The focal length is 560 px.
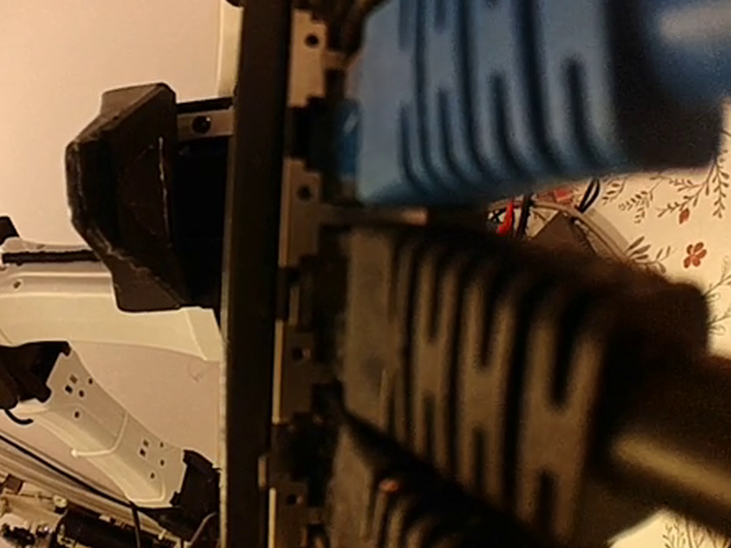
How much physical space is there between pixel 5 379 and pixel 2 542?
394.8 centimetres

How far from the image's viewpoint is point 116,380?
2.381 feet

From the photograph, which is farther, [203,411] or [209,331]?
[203,411]

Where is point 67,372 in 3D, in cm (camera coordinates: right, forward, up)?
(-23.9, 40.1, -8.3)

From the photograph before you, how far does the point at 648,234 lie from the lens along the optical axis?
13.16 inches

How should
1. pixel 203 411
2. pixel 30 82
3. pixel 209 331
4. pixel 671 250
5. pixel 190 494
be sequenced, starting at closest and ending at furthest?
pixel 209 331
pixel 671 250
pixel 190 494
pixel 30 82
pixel 203 411

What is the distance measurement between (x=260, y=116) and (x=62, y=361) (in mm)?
414

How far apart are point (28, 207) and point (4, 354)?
0.36 meters

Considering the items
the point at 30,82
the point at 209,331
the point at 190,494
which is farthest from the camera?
the point at 30,82

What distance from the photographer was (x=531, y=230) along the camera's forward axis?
433 millimetres

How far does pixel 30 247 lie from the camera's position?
12.63 inches

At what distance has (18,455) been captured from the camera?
713 millimetres

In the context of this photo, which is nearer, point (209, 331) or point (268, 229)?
point (268, 229)

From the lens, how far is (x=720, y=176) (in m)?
0.30

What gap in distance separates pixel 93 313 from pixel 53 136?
0.41 meters

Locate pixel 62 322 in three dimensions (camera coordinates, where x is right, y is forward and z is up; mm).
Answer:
(-184, 304, -31)

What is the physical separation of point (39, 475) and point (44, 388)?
492 millimetres

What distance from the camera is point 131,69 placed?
23.25 inches

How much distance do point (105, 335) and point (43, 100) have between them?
0.43m

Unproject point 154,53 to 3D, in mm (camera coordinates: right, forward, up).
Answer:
(-247, 590, 263)

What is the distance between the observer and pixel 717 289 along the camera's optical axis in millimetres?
271

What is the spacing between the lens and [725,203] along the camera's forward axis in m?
0.29
